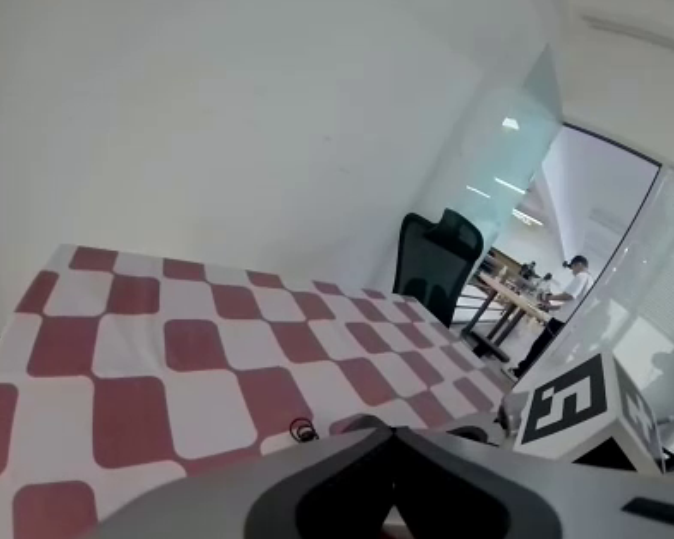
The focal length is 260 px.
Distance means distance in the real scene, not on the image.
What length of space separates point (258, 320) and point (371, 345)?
7.40 inches

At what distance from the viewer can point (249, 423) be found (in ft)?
0.719

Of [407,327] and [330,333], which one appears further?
[407,327]

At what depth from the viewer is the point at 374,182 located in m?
1.194

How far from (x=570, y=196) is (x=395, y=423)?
10.430ft

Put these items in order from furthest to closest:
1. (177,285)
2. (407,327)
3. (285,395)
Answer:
(407,327)
(177,285)
(285,395)

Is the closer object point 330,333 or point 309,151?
point 330,333

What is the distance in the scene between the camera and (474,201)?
154.3 cm

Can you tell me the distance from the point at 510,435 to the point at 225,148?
1000mm

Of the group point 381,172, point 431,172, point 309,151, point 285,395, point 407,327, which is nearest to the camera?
point 285,395

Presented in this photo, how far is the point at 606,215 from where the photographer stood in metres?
1.778

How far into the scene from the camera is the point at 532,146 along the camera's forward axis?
58.82 inches

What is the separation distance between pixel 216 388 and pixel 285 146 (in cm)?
89.1

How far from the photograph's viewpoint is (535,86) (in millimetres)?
1207

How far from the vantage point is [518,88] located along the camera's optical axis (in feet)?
3.840

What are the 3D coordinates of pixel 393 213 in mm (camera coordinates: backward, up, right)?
(-1345, 300, 292)

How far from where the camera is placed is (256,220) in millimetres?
1019

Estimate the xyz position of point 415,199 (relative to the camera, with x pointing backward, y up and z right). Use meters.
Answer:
(-1.359, 0.389, 0.419)

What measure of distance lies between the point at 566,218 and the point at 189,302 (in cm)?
339.2

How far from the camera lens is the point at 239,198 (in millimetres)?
943

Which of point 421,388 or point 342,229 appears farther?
point 342,229

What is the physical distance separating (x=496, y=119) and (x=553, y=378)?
5.525ft

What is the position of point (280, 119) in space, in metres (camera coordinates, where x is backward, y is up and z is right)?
(-0.868, 0.522, -0.210)
